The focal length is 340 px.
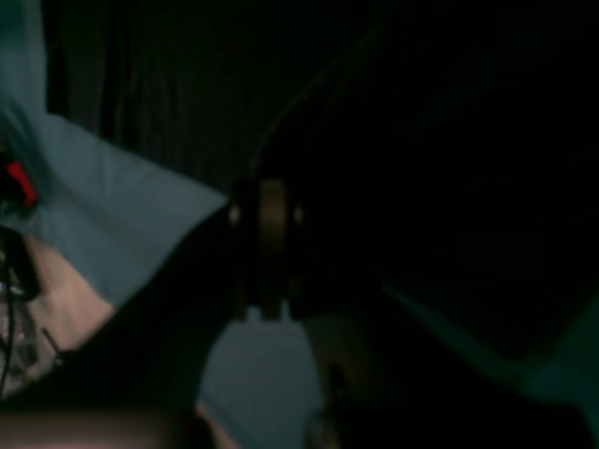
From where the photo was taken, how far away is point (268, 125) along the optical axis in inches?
7.03

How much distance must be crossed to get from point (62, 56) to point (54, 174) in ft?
0.493

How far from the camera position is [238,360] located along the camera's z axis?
261mm

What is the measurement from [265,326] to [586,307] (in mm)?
168

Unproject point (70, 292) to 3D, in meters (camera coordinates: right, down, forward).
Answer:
(-0.339, 0.101, 0.470)

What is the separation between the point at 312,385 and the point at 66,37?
13.25 inches

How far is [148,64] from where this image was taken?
0.720 ft

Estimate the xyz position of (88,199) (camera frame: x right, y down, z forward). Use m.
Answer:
(-0.222, -0.026, 0.337)

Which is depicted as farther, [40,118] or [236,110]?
[40,118]

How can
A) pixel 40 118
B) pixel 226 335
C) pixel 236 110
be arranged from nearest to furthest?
pixel 236 110, pixel 226 335, pixel 40 118

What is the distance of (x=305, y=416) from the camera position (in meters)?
0.232

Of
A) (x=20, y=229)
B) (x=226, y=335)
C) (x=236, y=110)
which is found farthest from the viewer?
(x=20, y=229)

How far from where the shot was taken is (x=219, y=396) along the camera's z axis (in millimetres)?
293

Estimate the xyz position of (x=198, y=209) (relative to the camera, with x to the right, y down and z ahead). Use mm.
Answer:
(-72, -11, 236)

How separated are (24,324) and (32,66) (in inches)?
22.61

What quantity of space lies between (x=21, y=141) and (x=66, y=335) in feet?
1.090

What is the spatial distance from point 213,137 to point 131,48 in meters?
0.095

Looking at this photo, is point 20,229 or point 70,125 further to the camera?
point 20,229

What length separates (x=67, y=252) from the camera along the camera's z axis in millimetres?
415

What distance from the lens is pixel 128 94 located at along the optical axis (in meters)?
0.243

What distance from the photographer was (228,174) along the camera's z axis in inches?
8.14

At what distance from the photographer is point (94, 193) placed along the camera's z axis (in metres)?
0.327

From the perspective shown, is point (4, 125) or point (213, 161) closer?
point (213, 161)
